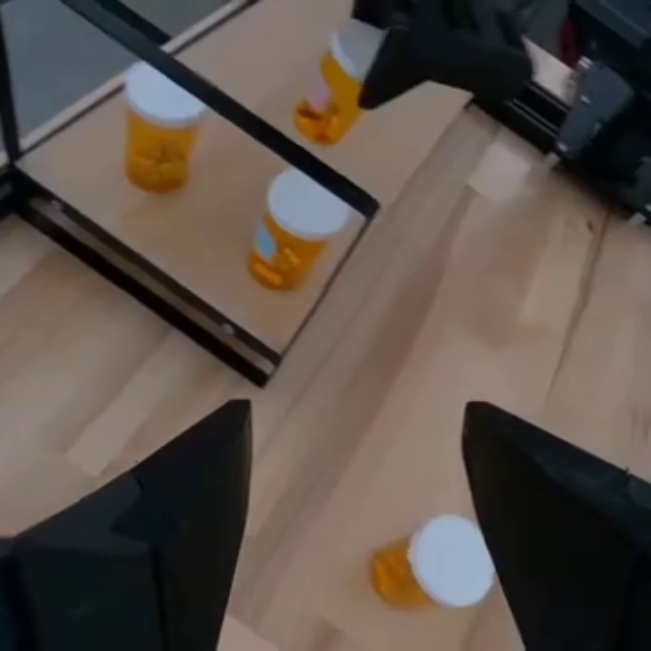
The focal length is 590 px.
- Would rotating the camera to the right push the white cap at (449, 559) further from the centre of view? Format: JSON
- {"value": "no"}
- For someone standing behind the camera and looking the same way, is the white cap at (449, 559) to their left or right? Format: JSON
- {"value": "right"}
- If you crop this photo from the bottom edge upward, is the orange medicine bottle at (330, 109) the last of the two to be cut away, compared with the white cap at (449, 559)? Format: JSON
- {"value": "yes"}
